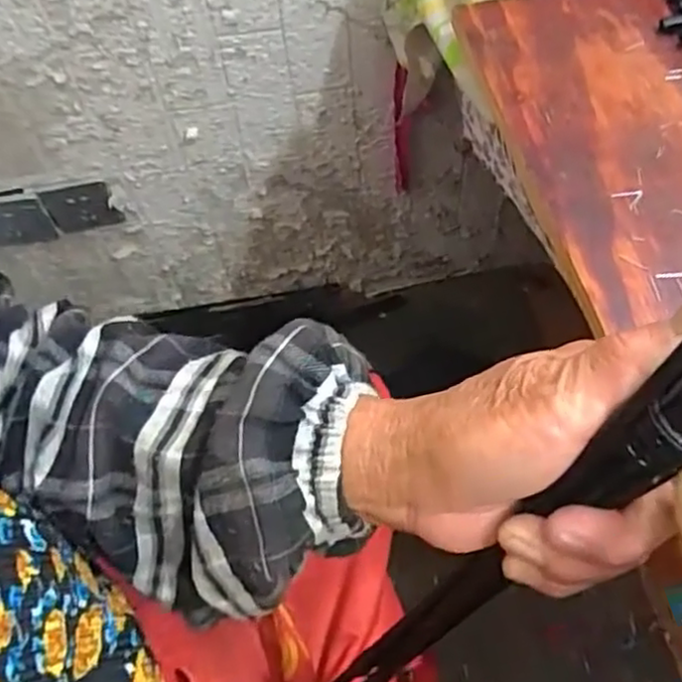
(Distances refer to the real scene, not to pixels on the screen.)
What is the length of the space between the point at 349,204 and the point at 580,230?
707 millimetres

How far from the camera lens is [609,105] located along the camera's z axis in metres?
0.425

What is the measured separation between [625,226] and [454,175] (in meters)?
0.692

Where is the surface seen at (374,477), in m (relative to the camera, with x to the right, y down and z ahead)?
(0.013, 0.049, 0.253)

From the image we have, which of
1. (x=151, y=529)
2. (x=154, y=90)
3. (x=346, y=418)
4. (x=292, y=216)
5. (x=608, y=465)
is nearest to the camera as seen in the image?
(x=608, y=465)

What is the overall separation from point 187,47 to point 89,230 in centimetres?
35.5

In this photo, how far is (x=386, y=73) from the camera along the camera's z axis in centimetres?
84.4

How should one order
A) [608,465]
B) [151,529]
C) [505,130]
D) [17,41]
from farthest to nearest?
[17,41] > [505,130] > [151,529] > [608,465]

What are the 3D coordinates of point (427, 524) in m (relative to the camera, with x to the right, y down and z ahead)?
(0.032, 0.065, 0.250)

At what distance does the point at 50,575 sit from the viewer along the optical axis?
9.67 inches

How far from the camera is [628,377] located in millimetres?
203

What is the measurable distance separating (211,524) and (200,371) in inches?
2.52

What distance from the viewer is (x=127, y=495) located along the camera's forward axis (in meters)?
0.293

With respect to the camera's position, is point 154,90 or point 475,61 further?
point 154,90

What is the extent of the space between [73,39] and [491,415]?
2.299 ft

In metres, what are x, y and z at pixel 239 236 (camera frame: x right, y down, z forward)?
(-0.159, -0.169, 1.080)

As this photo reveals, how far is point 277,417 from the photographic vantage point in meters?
0.257

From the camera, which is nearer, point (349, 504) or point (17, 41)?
point (349, 504)

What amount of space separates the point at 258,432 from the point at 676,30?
1.392 ft

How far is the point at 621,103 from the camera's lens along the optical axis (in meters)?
0.427

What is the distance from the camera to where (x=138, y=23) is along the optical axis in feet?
2.358

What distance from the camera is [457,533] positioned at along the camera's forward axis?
25.2 centimetres

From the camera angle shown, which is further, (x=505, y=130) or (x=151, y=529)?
(x=505, y=130)
